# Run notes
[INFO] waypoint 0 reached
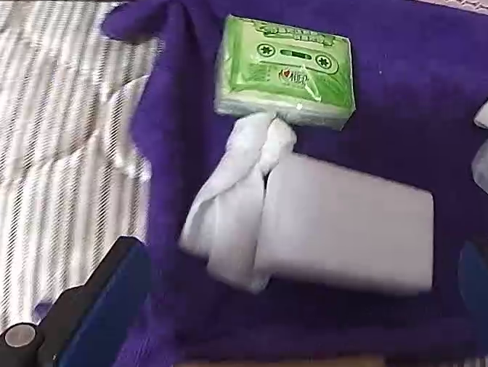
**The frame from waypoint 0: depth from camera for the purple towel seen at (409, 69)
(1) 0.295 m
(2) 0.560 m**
1

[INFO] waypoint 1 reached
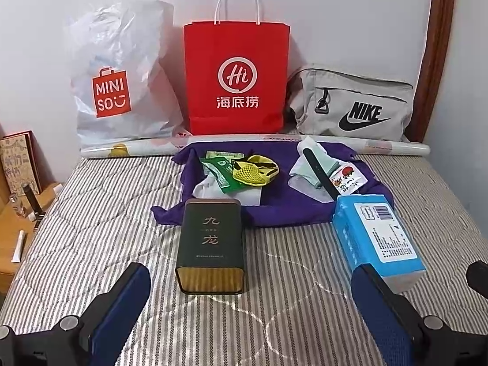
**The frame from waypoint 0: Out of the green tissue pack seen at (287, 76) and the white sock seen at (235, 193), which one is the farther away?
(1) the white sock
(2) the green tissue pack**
2

